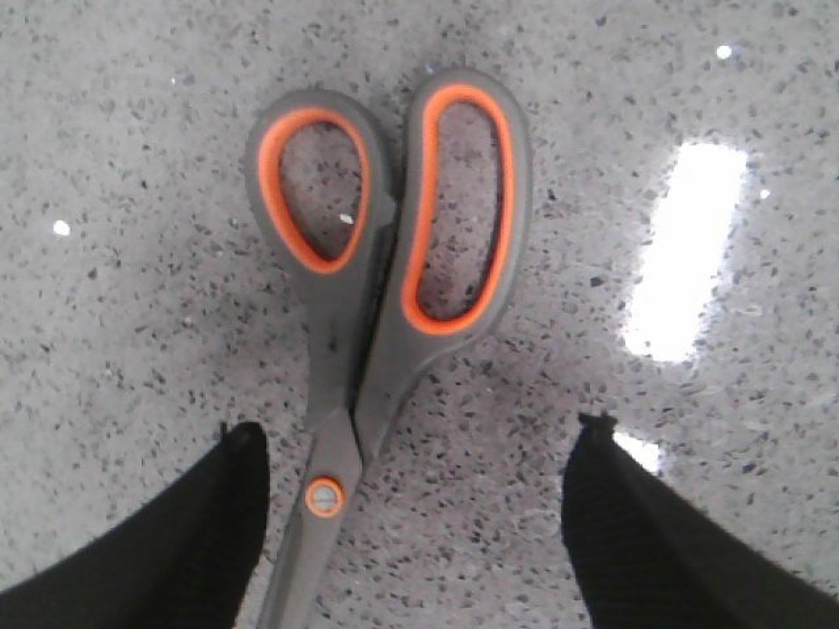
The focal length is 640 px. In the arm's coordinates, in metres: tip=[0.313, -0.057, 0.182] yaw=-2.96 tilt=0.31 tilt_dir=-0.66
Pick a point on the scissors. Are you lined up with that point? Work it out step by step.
Scissors: pixel (374, 340)
Going straight down, the gripper lands at: (464, 374)
Error right in the image ≈ -0.024 m
Error up in the image ≈ 0.010 m
Image right, in the arm's axes = (cos(yaw), sin(yaw)) = (cos(-2.96), sin(-2.96)) = (-0.984, -0.181)
Image up, in the arm's axes = (-sin(yaw), cos(yaw)) = (0.181, -0.984)
Move = error right · image right + error up · image up = -0.024 · (-0.984, -0.181) + 0.010 · (0.181, -0.984) = (0.025, -0.005) m
Target = tip + move = (0.313, -0.057) + (0.025, -0.005) = (0.338, -0.062) m
Distance to move = √(0.025² + (-0.005)²) = 0.025 m
Lined up (within 0.02 m)? 0.025 ≥ 0.02, so no
